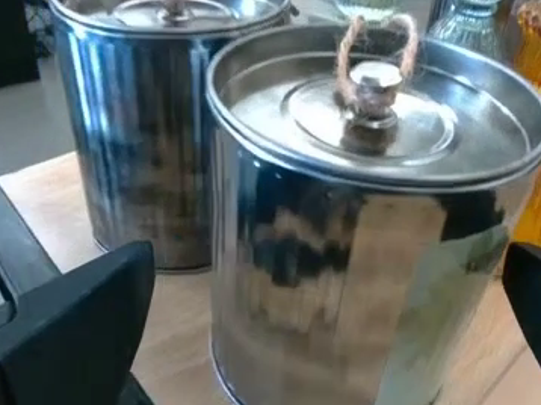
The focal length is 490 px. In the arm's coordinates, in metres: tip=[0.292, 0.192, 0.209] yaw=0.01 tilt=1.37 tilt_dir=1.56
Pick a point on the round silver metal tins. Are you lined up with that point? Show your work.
Round silver metal tins: pixel (375, 248)
Spot straight below the gripper: (333, 263)
Gap right in the picture ~ 0.007 m
Gap up in the picture ~ -0.006 m, after correcting for the viewing angle (in raw pixels, the point is above the landing spot)
Picture right, in the arm's axes = (cos(yaw), sin(yaw)) = (cos(0.01), sin(0.01)) = (1.000, 0.010)
Picture up, in the arm's axes = (-sin(yaw), cos(yaw)) = (-0.010, 1.000)
Move = gap right * picture right + gap up * picture up = 0.007 * (1.000, 0.010) + (-0.006) * (-0.010, 1.000) = (0.007, -0.006) m
Target = tip + move = (0.292, 0.192) + (0.007, -0.006) = (0.299, 0.186) m
Distance to move = sqrt(0.007**2 + (-0.006)**2) = 0.009 m
Lined up (within 0.02 m)? 0.009 < 0.02, so yes
